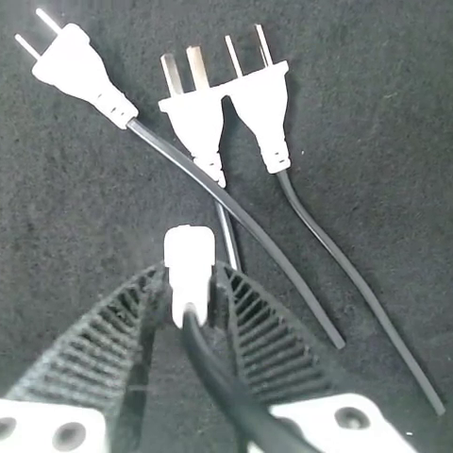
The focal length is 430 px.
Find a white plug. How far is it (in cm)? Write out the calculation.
Pixel: (189, 268)
Endpoints: (169, 276), (211, 276)
Size in pixels = 211 − 169 = 42 px
True size ≈ 1.3 cm
Distance from the camera = focal length × true size / size in pixels = 430 × 1.3 / 42 = 13.3 cm
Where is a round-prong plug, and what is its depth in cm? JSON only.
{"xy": [76, 65], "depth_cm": 15.8}
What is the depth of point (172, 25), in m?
0.164
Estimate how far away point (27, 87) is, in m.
0.171
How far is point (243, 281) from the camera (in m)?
0.120
